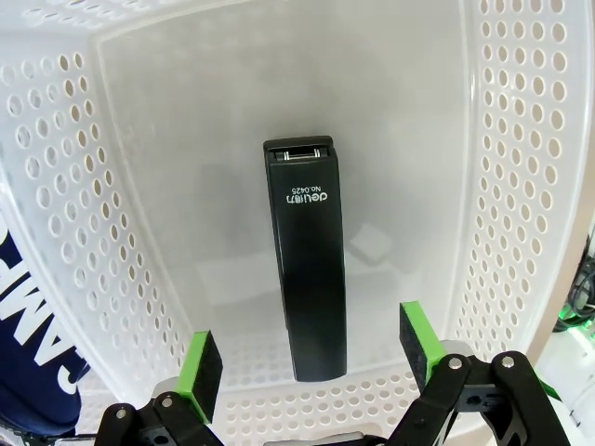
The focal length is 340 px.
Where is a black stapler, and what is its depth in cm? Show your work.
Pixel: (307, 270)
Edge pixels: (277, 263), (343, 255)
Size in pixels = sqrt((343 - 277)^2 + (263 - 255)^2) = 66 px
Physical size: about 2.8 cm
Depth = focal length * physical size / size in pixels = 340 * 2.8 / 66 = 14.4 cm
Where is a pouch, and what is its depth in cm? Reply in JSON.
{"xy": [28, 344], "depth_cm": 14.3}
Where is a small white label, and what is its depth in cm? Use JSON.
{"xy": [373, 242], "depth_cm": 19.0}
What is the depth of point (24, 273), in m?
0.14
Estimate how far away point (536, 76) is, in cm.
10.5
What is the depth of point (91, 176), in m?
0.13
